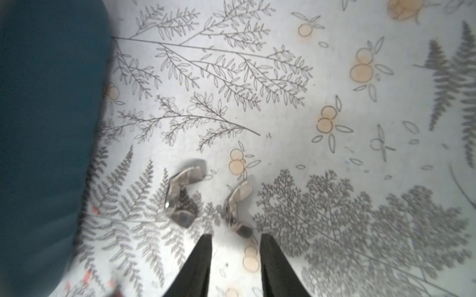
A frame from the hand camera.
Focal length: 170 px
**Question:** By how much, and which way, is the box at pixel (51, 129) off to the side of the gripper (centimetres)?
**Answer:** 9.6 cm to the left to line up with the box at pixel (51, 129).

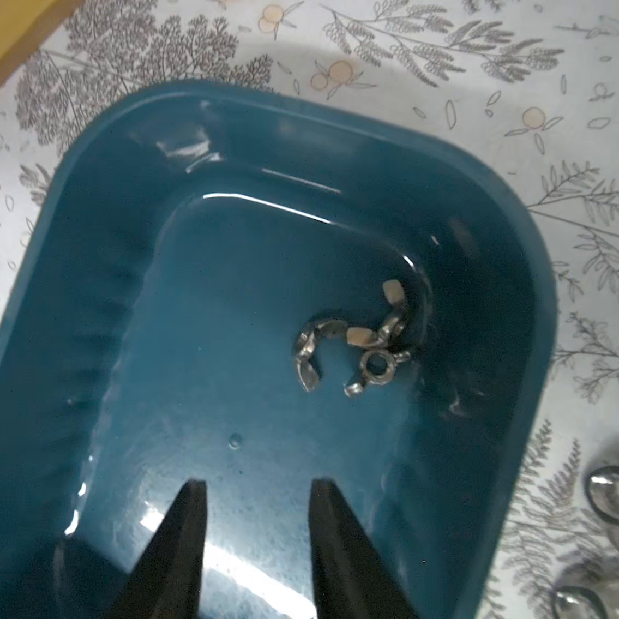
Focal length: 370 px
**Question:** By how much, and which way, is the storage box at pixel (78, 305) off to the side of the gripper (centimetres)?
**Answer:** 7.6 cm to the left to line up with the storage box at pixel (78, 305).

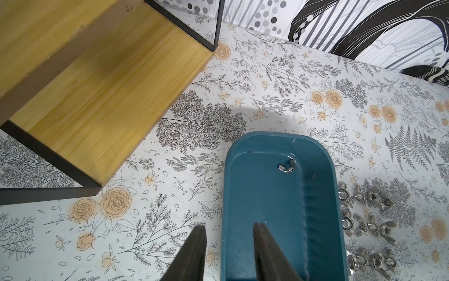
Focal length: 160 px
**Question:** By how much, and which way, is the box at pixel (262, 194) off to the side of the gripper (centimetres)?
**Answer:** 6.0 cm to the right to line up with the box at pixel (262, 194).

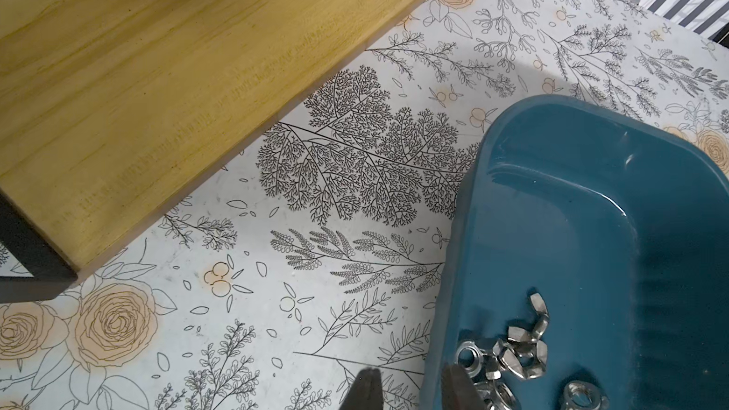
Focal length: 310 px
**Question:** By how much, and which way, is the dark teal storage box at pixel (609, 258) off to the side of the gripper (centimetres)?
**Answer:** 14.6 cm to the right to line up with the dark teal storage box at pixel (609, 258).

